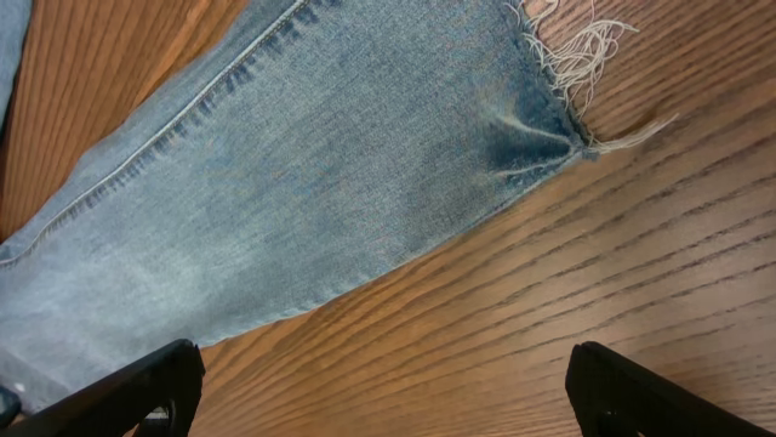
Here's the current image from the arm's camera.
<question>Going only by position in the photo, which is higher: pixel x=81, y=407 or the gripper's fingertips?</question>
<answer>the gripper's fingertips</answer>
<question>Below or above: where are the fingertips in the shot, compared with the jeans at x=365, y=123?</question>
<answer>below</answer>
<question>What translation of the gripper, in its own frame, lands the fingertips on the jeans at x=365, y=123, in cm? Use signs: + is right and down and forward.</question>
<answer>[-0.9, -3.4, 11.4]</answer>
